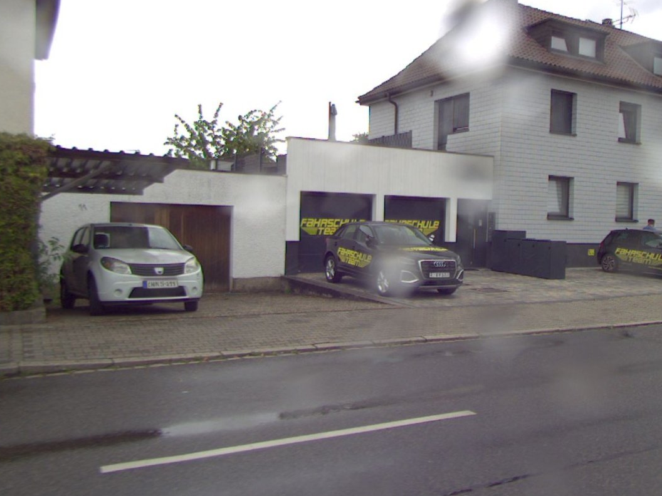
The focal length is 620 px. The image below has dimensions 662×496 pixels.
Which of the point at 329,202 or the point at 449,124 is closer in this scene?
the point at 329,202

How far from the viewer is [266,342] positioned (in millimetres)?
7900

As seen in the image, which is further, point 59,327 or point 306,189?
point 306,189

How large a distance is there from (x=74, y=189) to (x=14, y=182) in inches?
256

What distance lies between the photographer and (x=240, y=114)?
3213 centimetres

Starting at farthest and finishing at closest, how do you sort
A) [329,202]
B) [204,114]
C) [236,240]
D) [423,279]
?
[204,114] → [329,202] → [236,240] → [423,279]

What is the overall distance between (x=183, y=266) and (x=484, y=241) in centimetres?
1258

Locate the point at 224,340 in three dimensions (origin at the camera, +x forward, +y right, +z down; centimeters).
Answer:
(792, -133, 112)

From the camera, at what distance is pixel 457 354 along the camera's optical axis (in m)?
19.4

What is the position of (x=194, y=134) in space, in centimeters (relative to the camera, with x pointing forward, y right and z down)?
(3140, -678, -544)

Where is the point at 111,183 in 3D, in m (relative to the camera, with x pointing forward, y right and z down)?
(13.22, -4.55, -1.30)

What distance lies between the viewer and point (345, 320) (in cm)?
947

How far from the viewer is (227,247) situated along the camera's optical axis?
1641 centimetres

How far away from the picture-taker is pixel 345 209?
1792 cm

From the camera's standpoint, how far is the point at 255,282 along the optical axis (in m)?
16.7

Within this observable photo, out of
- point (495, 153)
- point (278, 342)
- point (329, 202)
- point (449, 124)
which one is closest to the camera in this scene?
point (278, 342)

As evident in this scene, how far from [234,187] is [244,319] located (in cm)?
765

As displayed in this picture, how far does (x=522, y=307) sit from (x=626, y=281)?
5.93 metres

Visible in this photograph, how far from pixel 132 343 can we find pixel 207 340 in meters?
0.87

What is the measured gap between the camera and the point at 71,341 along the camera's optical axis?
7.53 meters

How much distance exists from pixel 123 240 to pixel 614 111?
18512 mm

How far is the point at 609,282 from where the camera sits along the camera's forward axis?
1527cm

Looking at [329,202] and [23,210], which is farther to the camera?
[329,202]
